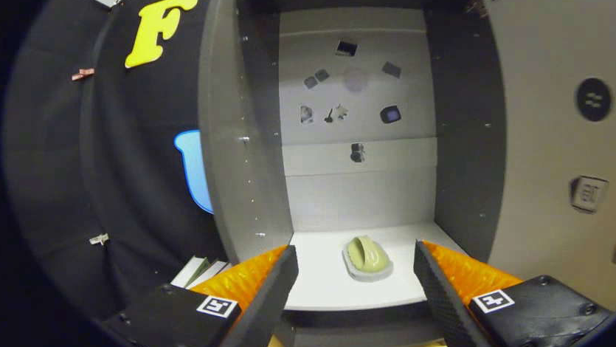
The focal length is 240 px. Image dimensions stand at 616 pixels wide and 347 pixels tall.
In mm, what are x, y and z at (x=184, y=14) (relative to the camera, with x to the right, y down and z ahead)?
(-548, -679, 666)

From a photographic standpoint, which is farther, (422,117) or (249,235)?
(422,117)

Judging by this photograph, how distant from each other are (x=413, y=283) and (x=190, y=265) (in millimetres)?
491

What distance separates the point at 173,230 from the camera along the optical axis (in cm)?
83.1

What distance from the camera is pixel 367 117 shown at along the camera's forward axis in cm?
50.3

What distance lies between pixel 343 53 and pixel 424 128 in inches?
10.65

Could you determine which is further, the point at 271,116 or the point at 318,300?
the point at 271,116

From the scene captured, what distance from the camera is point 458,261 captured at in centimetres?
10.6

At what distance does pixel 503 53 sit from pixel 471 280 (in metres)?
0.30

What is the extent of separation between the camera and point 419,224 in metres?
0.52

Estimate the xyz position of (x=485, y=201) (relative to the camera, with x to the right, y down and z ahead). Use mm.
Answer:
(262, 58, 293)

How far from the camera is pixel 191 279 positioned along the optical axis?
453mm

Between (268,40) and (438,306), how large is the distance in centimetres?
52.5

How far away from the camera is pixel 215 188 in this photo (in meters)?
0.25

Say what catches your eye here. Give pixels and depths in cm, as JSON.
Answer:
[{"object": "cabinet", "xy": [350, 94], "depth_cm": 49.6}]

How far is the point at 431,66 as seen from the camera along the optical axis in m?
0.44

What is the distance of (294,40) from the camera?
0.48 m
